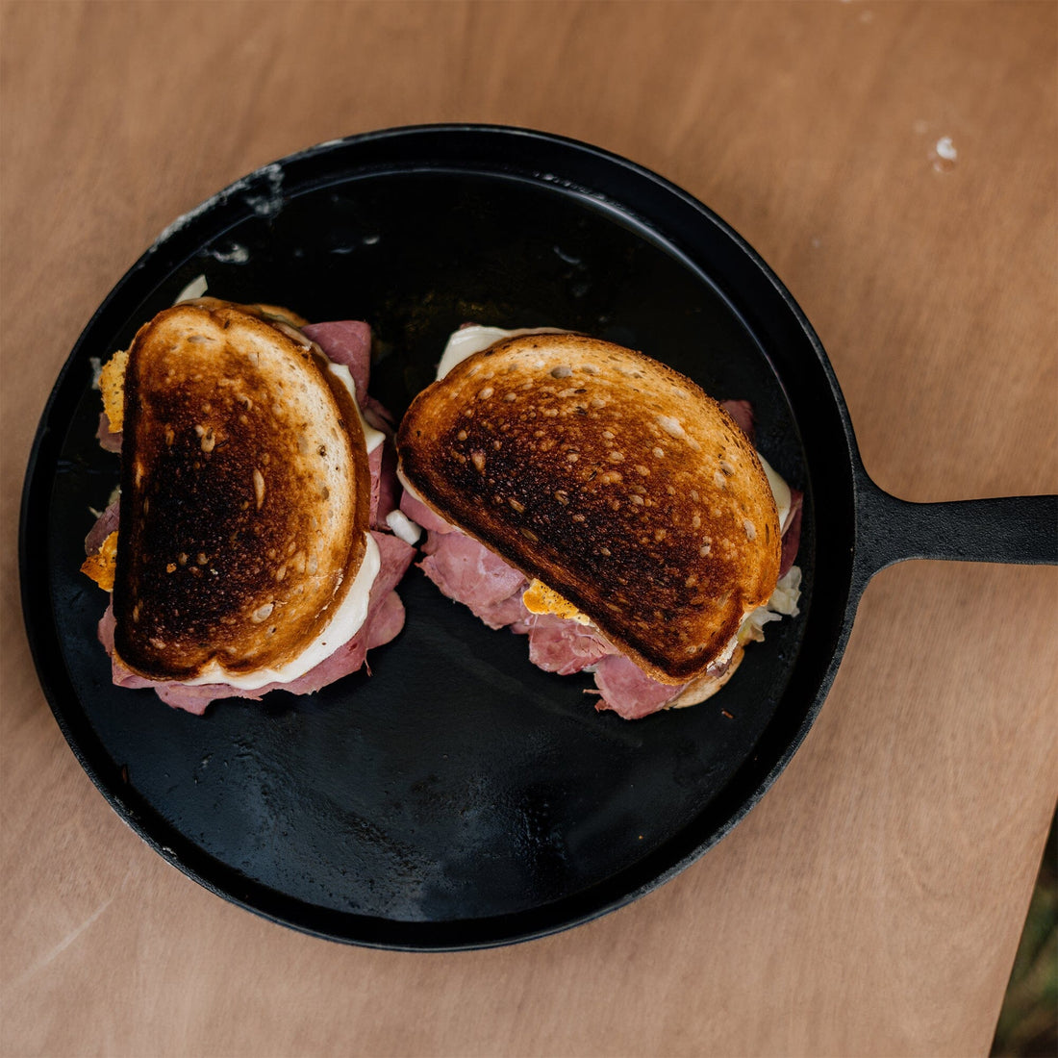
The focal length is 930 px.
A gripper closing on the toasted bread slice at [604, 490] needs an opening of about 9 centimetres.
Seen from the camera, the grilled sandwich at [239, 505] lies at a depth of 32 centimetres.
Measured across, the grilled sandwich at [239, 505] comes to 9 centimetres.
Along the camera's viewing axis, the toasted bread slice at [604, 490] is 32 centimetres out.
